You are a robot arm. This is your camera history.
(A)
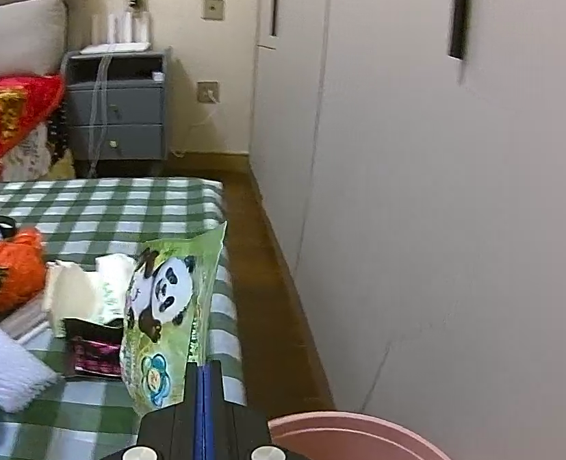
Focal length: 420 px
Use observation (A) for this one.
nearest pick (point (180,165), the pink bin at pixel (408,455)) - the pink bin at pixel (408,455)
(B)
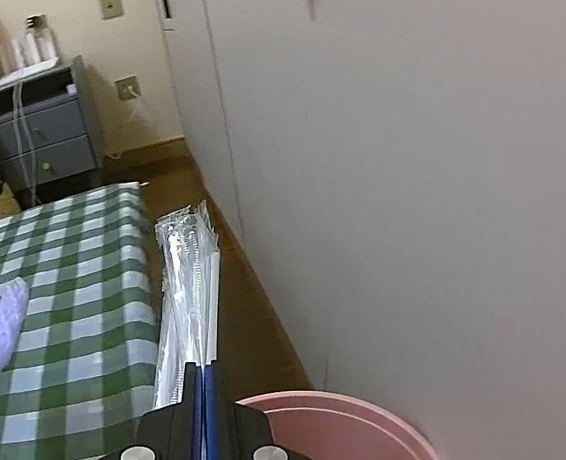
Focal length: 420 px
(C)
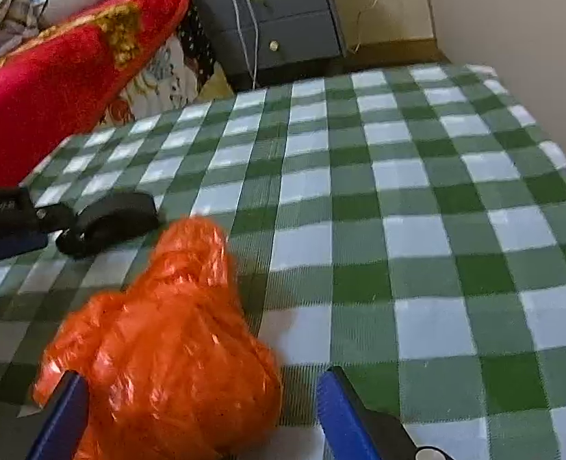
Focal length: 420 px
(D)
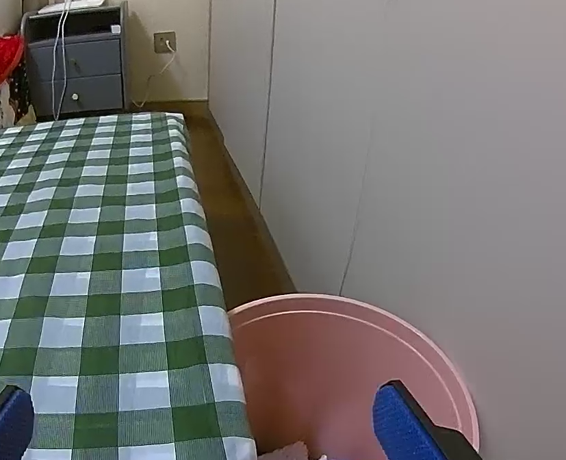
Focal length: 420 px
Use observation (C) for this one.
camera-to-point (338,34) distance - 958 mm
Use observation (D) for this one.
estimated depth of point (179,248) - 373 mm
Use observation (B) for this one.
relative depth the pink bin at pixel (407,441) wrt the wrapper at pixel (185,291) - 157 mm
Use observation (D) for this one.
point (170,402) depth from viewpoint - 234 mm
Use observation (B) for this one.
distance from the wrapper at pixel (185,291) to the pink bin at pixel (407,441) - 254 mm
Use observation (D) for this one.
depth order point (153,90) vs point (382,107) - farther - point (153,90)
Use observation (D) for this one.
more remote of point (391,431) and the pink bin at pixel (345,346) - the pink bin at pixel (345,346)
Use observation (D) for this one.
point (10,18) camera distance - 1033 mm
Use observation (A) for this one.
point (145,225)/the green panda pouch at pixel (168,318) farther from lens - point (145,225)
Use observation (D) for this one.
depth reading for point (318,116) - 619 mm
